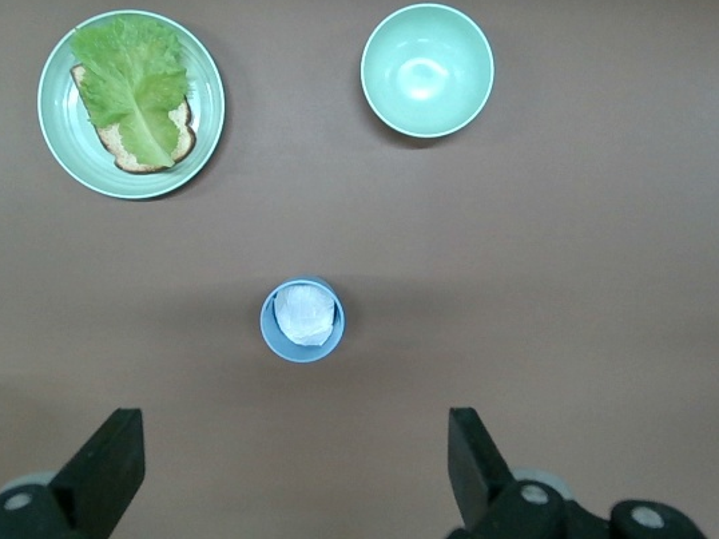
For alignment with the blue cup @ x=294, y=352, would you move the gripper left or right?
Left, I think.
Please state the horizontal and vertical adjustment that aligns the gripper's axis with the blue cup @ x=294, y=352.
The gripper should go 28 mm left and 105 mm down.
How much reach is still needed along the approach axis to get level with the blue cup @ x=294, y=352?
Looks like 370 mm.
